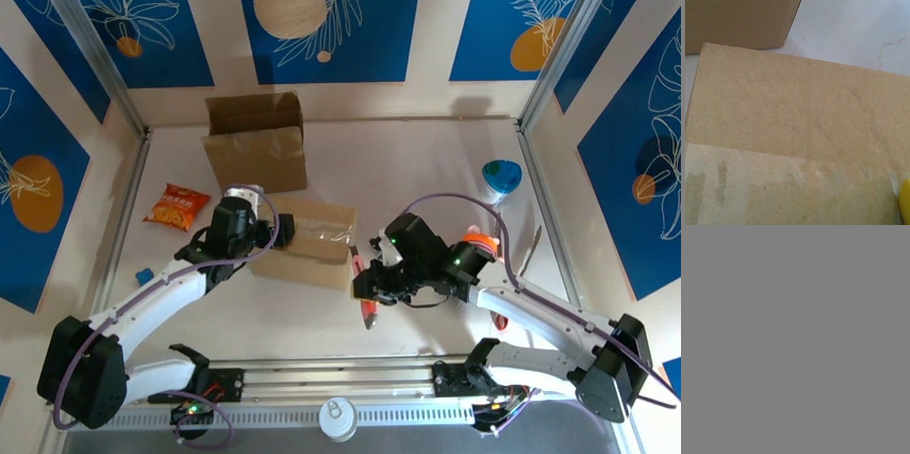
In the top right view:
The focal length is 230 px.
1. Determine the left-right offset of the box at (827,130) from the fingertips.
Right: 1.9 cm.
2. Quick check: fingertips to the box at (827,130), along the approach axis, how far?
1.8 cm.
